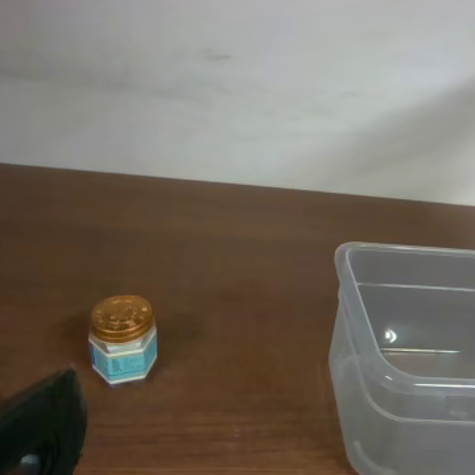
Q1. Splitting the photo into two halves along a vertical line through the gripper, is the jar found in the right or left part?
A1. left

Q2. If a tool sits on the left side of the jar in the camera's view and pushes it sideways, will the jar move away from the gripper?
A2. no

